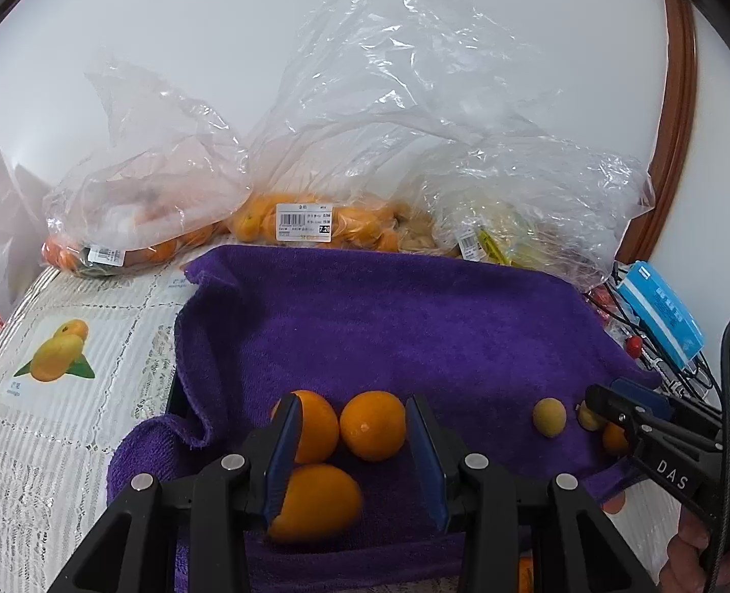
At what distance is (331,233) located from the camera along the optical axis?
0.940 feet

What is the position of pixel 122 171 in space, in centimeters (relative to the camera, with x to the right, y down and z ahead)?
(-18.0, -10.0, 16.8)

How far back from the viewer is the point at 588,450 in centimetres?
15.7

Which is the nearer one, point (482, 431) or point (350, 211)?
point (482, 431)

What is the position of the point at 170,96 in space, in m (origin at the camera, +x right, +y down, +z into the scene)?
(-0.124, -0.136, 0.144)

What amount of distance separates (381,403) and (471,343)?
117 mm

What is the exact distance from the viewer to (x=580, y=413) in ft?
0.58

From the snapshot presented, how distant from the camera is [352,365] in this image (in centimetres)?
19.1

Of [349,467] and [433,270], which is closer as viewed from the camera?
[349,467]

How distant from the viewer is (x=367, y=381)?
183mm

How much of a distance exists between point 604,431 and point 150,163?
373mm

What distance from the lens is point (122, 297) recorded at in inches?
7.96

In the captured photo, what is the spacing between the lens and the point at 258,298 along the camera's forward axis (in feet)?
0.71

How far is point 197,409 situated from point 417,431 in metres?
0.09

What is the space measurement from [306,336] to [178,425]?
4.37 inches

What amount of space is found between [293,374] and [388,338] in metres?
0.07

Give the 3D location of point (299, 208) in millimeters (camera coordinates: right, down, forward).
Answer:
(-61, -84, 285)

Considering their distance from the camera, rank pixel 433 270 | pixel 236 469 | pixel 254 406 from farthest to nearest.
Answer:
pixel 433 270 > pixel 254 406 > pixel 236 469

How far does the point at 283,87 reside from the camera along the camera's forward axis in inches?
7.39

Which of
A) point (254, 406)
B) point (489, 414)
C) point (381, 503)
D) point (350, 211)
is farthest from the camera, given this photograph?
point (350, 211)

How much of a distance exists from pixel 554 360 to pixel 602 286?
0.17 metres

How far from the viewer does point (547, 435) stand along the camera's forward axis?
0.16 m

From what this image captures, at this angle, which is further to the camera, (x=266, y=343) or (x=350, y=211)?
(x=350, y=211)
